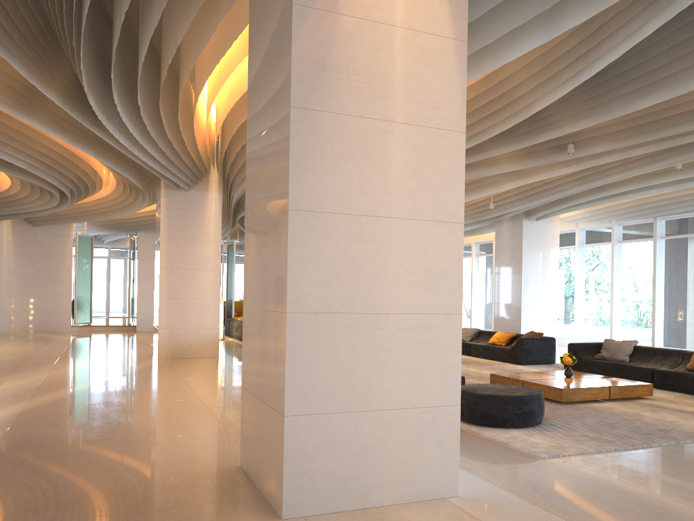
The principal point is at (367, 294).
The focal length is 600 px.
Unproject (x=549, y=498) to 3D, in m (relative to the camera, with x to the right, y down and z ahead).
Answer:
(1.25, 1.39, 4.13)

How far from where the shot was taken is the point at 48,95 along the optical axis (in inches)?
262

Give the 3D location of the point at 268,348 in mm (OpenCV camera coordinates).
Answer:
(-668, 355, 4023)

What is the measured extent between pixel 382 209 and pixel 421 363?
1055 millimetres

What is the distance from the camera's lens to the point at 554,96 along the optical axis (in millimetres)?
6459

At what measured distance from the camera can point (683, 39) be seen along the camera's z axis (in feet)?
19.0

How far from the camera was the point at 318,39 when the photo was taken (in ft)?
12.2

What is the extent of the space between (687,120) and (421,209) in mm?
5180

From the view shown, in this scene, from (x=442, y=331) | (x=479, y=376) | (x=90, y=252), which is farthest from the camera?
(x=90, y=252)

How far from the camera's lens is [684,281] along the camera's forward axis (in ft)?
47.9

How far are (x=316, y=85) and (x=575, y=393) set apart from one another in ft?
18.7

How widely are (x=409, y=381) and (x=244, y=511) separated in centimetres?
133

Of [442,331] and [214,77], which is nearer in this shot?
[442,331]

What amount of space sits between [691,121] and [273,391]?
637 centimetres

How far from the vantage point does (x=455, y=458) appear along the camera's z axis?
13.5 ft

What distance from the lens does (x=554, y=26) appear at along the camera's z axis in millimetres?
4905

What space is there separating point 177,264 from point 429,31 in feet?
31.7

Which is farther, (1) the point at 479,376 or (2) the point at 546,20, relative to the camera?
(1) the point at 479,376

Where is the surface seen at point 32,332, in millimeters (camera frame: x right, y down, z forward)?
(-11067, 1216, 19858)

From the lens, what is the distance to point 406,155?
3961mm

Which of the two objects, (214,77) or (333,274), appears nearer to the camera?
(333,274)

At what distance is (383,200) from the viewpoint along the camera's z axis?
3892 millimetres

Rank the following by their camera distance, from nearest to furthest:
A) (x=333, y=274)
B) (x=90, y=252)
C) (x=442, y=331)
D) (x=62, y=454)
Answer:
(x=333, y=274), (x=442, y=331), (x=62, y=454), (x=90, y=252)
